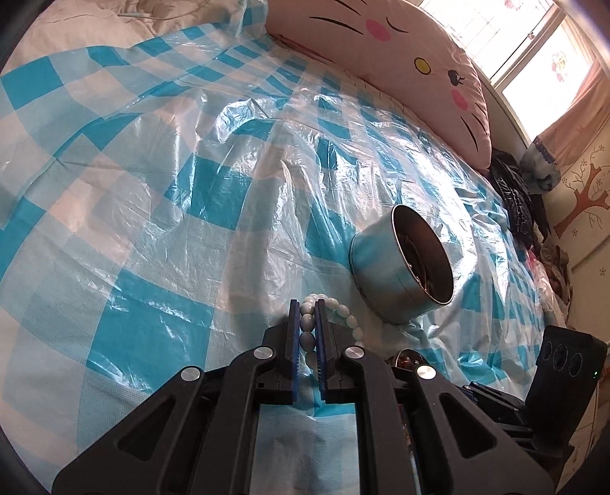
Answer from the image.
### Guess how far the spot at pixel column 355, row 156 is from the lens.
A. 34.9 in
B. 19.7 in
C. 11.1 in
C. 11.1 in

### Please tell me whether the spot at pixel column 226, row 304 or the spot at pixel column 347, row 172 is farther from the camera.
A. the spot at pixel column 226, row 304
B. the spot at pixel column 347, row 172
B. the spot at pixel column 347, row 172

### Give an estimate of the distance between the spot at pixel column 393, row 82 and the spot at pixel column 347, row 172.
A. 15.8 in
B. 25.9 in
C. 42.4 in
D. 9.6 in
B. 25.9 in

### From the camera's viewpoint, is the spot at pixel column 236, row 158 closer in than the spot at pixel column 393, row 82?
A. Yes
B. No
A. Yes

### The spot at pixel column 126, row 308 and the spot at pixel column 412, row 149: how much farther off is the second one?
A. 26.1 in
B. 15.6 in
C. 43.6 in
B. 15.6 in

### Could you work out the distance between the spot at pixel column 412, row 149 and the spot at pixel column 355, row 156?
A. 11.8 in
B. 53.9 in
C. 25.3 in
A. 11.8 in

